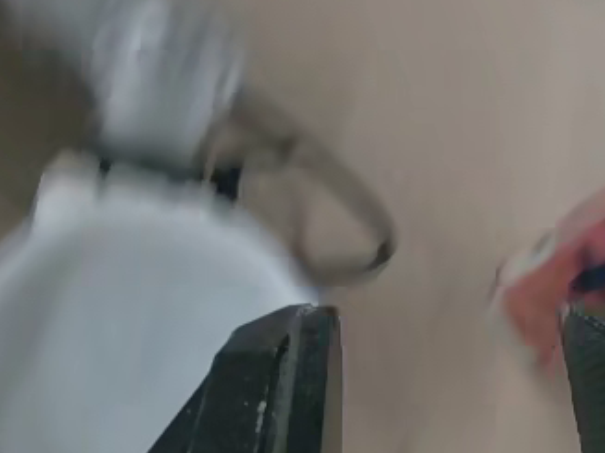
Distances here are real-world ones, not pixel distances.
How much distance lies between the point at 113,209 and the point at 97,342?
0.086 ft

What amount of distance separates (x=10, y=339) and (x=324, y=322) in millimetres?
79

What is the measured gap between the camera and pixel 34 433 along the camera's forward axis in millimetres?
135

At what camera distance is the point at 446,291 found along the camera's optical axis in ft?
1.16

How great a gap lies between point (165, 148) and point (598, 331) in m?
0.19

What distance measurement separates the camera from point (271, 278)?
14.9 centimetres

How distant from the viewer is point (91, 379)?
14.3 cm

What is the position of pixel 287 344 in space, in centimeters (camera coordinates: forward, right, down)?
(7.8, -0.1, 1.3)

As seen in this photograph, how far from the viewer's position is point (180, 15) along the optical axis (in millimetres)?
265

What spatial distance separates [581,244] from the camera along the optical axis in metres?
0.30

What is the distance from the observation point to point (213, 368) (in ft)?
0.24

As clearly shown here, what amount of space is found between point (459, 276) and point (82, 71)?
200 mm

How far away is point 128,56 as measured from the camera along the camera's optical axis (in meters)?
0.26

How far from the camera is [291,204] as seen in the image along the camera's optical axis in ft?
1.11

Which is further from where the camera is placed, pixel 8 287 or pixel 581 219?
pixel 581 219

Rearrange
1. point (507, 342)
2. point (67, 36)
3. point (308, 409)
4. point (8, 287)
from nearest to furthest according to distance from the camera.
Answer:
1. point (308, 409)
2. point (8, 287)
3. point (67, 36)
4. point (507, 342)

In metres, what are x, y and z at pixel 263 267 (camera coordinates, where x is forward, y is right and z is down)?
(0.150, -0.008, 0.008)

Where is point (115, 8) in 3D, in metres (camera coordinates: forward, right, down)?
(0.267, -0.066, -0.077)

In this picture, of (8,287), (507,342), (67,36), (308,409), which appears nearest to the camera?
(308,409)

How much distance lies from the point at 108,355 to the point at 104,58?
0.15 m

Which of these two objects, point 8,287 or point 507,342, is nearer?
point 8,287

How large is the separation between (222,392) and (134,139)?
19.2 cm
